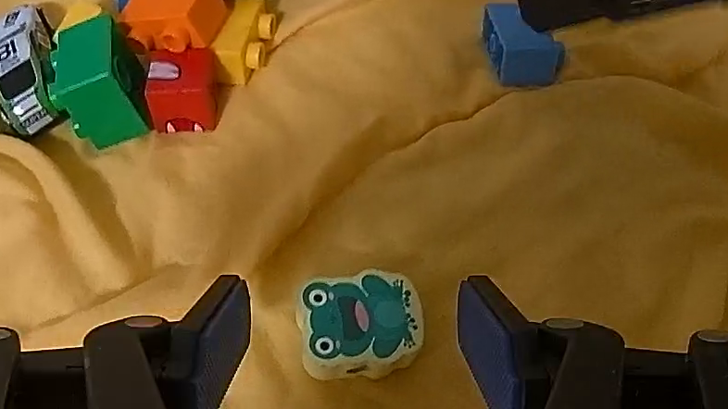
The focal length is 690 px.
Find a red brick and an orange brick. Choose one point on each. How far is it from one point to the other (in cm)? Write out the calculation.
Red brick: pixel (182, 101), depth: about 21.3 cm
Orange brick: pixel (173, 18), depth: about 21.2 cm
Gap in the image plane: about 2.7 cm
Depth gap = 21.3 - 21.2 = 0.1 cm
Distance = sqrt(gap in the image plane^2 + depth gap^2) = sqrt(2.7^2 + 0.1^2) = 2.7 cm
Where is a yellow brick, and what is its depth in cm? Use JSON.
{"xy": [247, 43], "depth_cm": 22.7}
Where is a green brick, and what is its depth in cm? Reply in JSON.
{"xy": [96, 80], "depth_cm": 19.6}
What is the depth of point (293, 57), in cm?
24.1
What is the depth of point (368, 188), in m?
0.21
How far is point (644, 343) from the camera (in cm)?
17.3
